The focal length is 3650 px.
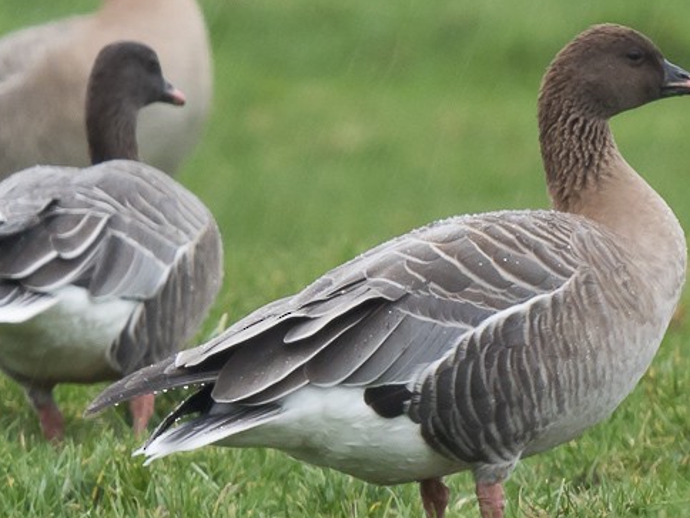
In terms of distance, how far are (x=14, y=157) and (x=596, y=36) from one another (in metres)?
7.69

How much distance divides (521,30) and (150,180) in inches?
676

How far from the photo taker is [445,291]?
1113cm

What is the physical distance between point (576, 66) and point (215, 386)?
2818 millimetres

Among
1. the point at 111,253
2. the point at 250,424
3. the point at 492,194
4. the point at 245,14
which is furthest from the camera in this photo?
the point at 245,14

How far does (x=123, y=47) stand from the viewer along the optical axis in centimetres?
1680

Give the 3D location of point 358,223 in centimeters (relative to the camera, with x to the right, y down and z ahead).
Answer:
(10, -25, 2596)

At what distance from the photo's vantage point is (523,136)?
30.0 m

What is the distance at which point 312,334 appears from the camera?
10853 millimetres

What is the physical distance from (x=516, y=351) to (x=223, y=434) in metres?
1.04

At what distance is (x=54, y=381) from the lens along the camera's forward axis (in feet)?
45.9

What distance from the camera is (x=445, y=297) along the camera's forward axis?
36.4 ft

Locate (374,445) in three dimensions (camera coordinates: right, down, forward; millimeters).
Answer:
(88, 560, 10932)

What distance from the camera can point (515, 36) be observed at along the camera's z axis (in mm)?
31950

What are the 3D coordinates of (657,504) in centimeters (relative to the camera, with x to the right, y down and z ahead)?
(92, 72, 1072)

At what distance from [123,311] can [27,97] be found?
22.8 ft

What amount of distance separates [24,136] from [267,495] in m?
8.40

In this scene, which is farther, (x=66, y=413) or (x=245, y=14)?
(x=245, y=14)

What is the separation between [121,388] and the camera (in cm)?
1083

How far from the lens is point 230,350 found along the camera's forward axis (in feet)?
36.1

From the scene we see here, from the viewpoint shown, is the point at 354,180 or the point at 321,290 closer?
the point at 321,290

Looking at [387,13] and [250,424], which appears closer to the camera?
[250,424]

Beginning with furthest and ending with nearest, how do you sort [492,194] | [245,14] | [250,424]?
[245,14], [492,194], [250,424]
